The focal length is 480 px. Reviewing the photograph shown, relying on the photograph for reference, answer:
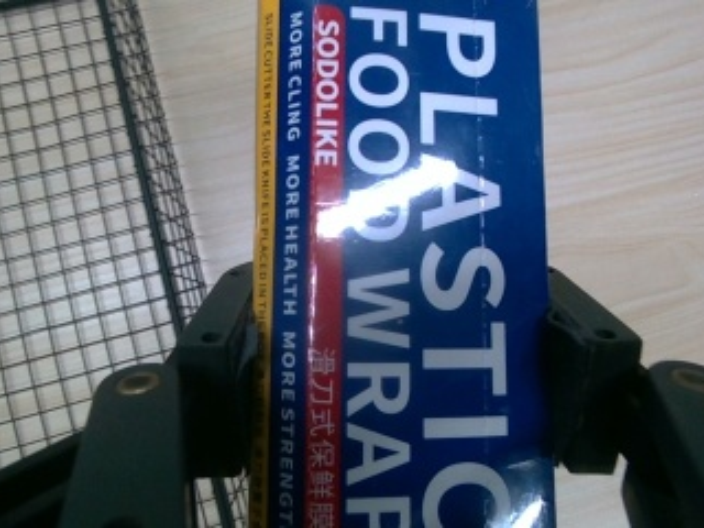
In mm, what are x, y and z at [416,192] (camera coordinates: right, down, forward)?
(11, -12, 83)

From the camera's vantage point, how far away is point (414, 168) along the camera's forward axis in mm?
83

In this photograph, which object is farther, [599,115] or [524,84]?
[599,115]

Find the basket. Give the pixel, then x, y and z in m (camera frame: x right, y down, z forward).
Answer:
(16,199), at (-0.172, -0.033, 0.239)

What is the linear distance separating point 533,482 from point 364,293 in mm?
42

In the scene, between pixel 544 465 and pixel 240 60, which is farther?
pixel 240 60

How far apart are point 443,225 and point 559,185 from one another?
21.2 cm

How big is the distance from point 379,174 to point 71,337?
21.8cm

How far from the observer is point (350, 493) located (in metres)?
0.074

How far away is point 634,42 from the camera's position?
0.278m

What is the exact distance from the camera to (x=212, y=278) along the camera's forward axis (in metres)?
0.245

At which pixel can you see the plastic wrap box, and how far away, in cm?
(425, 254), 8.2 cm

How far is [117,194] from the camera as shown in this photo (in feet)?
0.799

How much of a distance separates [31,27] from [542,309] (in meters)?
0.292

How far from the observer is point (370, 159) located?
0.082 metres

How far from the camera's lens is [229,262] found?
9.69 inches

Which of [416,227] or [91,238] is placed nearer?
[416,227]

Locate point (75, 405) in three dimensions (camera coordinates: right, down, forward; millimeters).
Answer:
(-138, 71, 234)

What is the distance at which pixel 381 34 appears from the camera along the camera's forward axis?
86 millimetres
